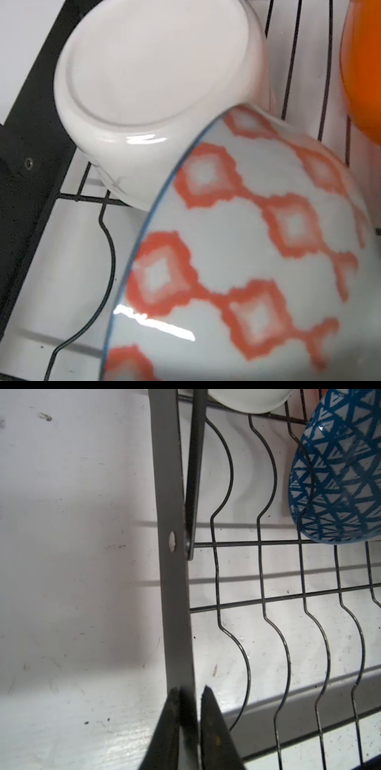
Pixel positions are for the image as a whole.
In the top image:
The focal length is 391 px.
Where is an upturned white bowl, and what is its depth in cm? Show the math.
Pixel: (159, 68)
Endpoints: (77, 145), (247, 3)
Apparent size = √((247 - 77)² + (145 - 3)²) = 222 px
Actual size ≈ 9.6 cm
Depth = focal length · actual size / apparent size = 391 · 9.6 / 222 = 16.9 cm
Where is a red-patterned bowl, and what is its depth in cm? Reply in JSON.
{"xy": [242, 291], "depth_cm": 8.1}
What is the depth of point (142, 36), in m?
0.184
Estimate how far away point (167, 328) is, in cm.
7.9
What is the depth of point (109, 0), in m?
0.196
